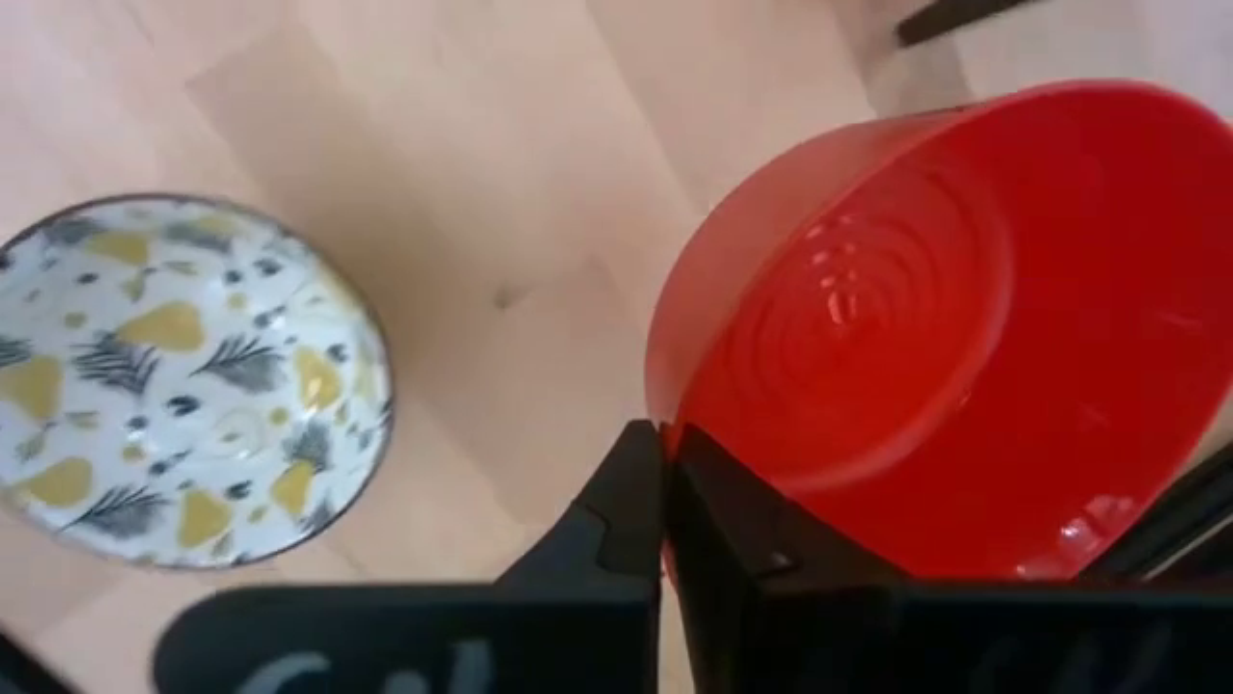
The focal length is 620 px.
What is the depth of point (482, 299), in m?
0.272
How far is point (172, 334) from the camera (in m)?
0.229
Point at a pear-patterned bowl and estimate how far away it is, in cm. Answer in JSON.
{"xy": [195, 367], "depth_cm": 23.4}
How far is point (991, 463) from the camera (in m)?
0.151
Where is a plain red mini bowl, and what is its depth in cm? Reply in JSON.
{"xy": [944, 324], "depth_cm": 14.7}
